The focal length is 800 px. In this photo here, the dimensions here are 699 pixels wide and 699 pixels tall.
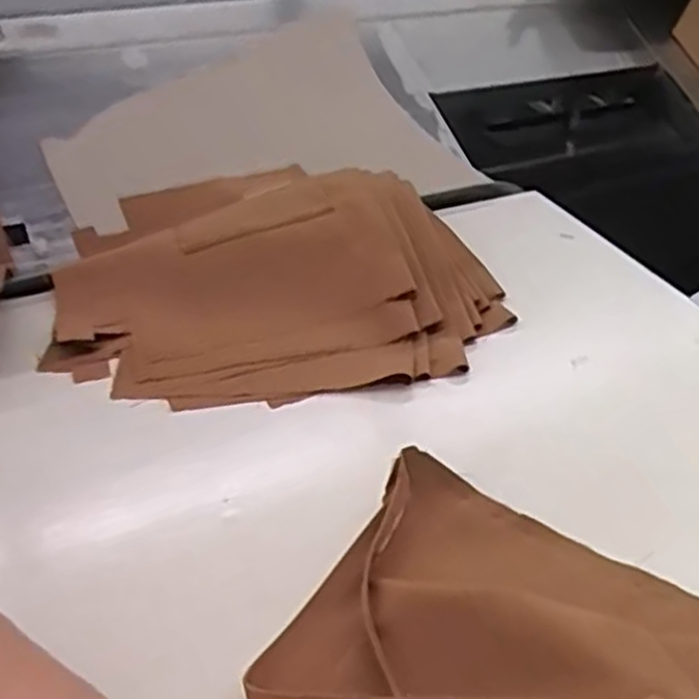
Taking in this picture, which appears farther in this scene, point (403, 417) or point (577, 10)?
point (577, 10)

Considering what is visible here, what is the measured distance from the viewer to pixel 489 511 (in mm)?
405

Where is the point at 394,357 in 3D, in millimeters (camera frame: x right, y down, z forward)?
(29, 5, 514)

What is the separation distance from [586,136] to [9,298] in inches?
89.86

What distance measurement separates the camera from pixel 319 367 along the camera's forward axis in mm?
509

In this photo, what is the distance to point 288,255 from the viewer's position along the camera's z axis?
1.867 ft

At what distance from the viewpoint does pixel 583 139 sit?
2.49 metres

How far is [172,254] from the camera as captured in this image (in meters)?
0.57

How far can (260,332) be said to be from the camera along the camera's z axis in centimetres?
52.7

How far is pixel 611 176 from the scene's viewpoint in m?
2.00

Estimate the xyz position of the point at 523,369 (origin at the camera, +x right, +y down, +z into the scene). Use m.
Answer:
(0.112, 0.013, 0.511)

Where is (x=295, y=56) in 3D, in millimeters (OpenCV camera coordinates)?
(-61, -335, 916)

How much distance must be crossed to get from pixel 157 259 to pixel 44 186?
247mm

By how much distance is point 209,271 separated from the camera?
0.56 m

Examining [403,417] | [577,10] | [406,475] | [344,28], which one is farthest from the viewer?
[577,10]

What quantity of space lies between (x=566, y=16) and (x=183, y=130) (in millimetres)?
618

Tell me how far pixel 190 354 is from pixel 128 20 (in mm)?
569

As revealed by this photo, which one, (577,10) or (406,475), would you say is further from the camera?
(577,10)

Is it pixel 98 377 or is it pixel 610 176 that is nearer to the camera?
pixel 98 377

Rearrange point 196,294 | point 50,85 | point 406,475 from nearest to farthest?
point 406,475, point 196,294, point 50,85

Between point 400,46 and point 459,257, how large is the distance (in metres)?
0.59

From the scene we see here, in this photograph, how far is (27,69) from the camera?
813 mm

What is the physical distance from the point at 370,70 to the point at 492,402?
0.59 meters
